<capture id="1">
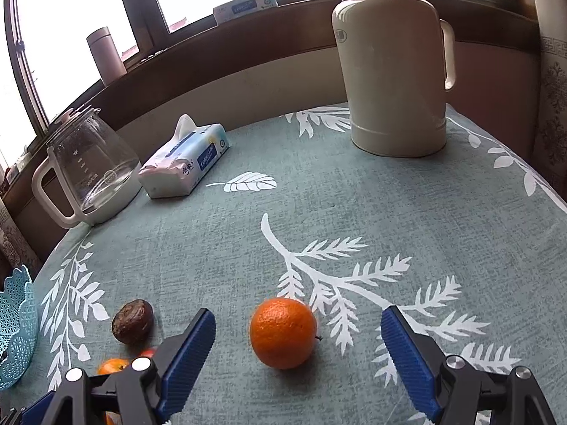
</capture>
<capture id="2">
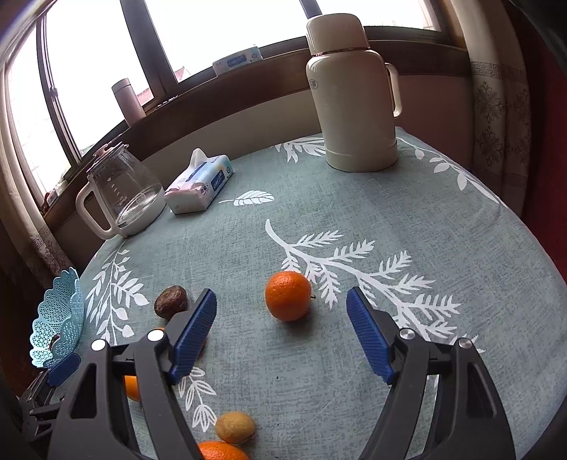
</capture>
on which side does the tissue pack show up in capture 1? Left
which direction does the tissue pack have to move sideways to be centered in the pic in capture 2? Right
